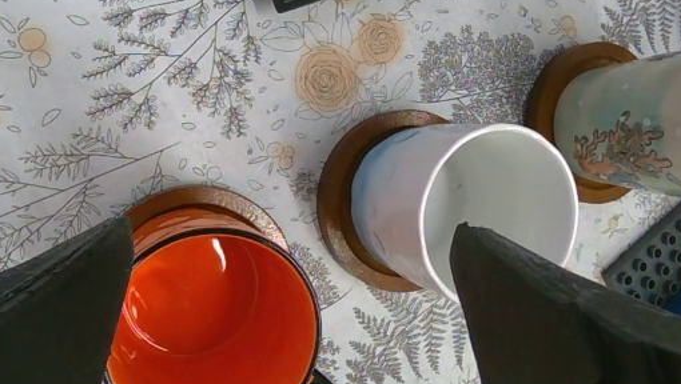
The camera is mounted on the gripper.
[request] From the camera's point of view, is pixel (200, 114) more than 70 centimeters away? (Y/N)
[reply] N.
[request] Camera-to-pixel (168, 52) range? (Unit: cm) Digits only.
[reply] 29.6
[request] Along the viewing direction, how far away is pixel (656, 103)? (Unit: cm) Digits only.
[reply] 30.9
